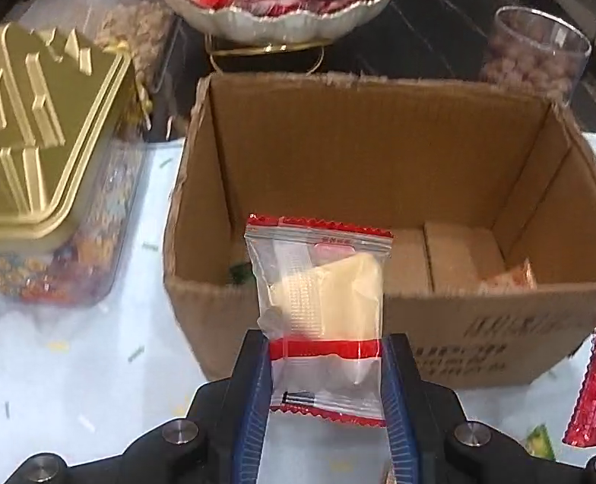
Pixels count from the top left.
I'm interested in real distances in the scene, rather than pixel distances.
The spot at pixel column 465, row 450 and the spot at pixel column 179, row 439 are 0.052 m apart.
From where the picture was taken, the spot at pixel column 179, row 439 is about 0.079 m away.
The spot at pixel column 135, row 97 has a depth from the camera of 0.400 m.
